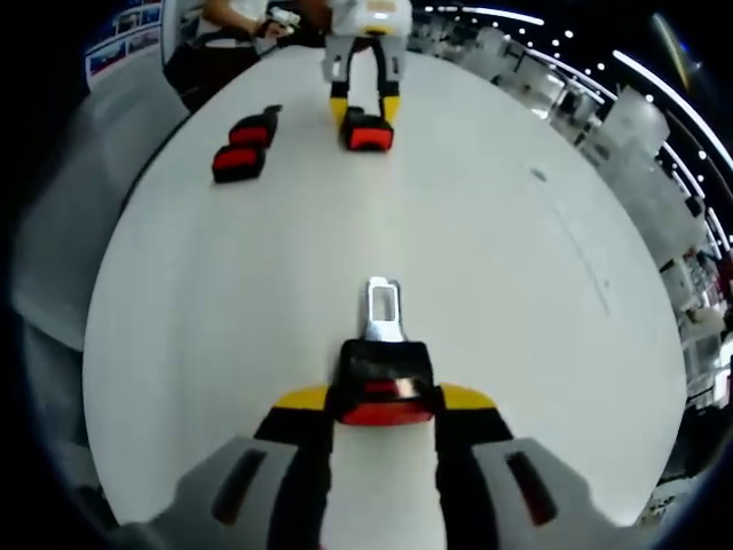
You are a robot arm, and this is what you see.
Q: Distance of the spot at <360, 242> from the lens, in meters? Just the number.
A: 0.182
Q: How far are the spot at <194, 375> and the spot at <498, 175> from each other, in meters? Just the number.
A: 0.385
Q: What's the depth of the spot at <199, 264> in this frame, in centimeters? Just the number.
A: 15.1
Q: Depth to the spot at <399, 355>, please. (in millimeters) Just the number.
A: 121
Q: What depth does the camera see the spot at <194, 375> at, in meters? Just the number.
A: 0.115
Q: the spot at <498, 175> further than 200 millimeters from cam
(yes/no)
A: yes
